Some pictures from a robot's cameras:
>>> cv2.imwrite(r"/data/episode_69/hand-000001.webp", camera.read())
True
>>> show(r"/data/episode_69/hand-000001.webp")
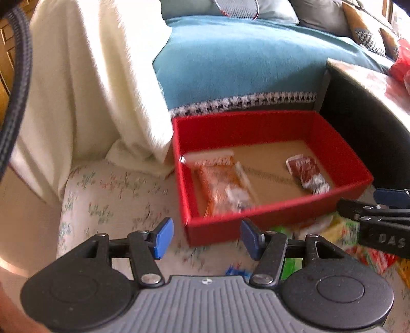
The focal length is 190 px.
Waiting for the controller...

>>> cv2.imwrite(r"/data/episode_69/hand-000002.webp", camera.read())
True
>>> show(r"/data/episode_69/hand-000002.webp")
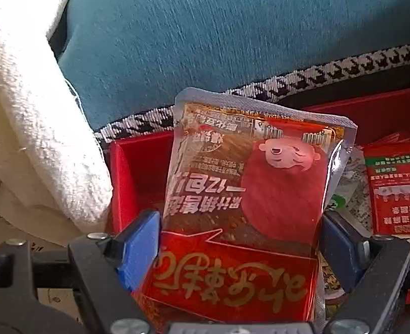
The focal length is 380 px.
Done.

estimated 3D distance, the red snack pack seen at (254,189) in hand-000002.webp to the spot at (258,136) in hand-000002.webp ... 22 mm.
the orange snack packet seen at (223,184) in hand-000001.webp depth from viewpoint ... 259 mm.
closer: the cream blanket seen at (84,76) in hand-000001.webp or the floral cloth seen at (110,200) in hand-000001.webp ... The cream blanket.
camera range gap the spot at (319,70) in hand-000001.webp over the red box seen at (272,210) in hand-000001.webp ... 113 mm.
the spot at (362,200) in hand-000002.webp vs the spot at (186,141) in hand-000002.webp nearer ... The spot at (186,141) in hand-000002.webp.
